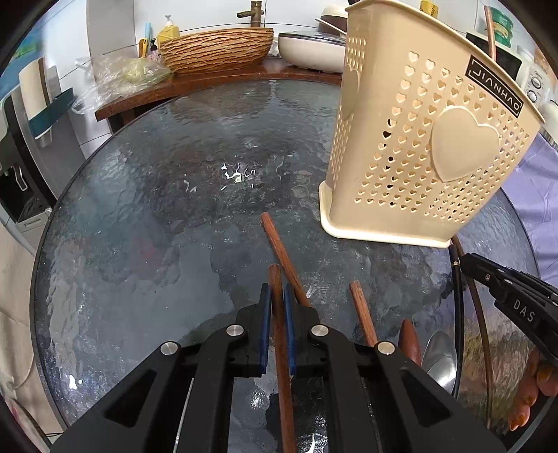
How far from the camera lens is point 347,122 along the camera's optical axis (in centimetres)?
10.5

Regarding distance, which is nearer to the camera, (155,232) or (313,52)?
(155,232)

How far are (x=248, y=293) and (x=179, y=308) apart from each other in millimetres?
47

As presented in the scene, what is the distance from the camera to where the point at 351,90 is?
9.2 cm

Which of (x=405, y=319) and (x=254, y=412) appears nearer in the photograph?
(x=254, y=412)

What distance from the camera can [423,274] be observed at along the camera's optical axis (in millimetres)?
145

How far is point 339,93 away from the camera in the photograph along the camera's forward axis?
0.40 metres

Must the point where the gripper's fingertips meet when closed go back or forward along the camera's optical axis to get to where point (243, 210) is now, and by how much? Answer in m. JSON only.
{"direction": "forward", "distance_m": 0.042}

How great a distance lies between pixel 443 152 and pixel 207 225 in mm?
170

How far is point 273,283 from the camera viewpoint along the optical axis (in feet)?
0.44

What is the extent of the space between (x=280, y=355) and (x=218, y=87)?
505mm

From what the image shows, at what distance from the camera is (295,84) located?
418 millimetres

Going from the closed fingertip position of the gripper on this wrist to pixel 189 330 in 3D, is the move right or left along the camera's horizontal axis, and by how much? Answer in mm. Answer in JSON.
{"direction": "left", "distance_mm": 55}

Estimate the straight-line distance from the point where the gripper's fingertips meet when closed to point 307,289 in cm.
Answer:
2.0

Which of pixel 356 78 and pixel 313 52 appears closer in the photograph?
pixel 356 78

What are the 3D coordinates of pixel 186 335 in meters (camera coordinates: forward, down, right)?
(0.113, 0.063, -0.057)

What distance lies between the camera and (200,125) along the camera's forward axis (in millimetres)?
265

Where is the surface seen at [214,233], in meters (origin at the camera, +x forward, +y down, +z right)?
(0.158, -0.001, -0.049)

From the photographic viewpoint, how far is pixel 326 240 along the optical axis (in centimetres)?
15.9

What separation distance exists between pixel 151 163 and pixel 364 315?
260mm

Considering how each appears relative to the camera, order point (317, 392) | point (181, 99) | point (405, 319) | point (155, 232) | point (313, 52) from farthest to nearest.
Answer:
point (313, 52) → point (181, 99) → point (155, 232) → point (405, 319) → point (317, 392)

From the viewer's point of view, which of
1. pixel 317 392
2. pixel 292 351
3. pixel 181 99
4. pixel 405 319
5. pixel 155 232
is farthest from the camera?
pixel 181 99

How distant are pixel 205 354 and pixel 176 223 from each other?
0.12 m

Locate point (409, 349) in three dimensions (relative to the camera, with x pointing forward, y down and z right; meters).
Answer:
(0.098, 0.070, 0.080)

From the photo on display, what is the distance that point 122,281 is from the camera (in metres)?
0.13

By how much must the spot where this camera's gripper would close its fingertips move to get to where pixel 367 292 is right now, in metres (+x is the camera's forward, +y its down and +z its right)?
(0.005, 0.005, 0.061)

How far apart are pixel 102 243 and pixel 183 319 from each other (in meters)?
0.11
